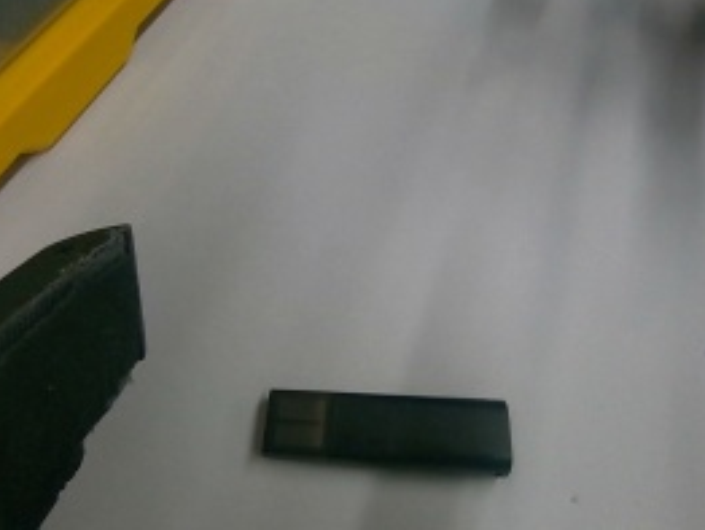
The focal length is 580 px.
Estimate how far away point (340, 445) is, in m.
0.140
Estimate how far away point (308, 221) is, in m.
0.187
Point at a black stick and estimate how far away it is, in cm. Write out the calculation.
Location: (386, 431)
Endpoints: (266, 424), (510, 439)
Size in the image = √((510 - 266)² + (439 - 424)²) = 244 px
Actual size ≈ 6.0 cm
Distance from the camera = focal length × actual size / size in the image = 580 × 6.0 / 244 = 14.3 cm
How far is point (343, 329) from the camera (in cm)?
16.6
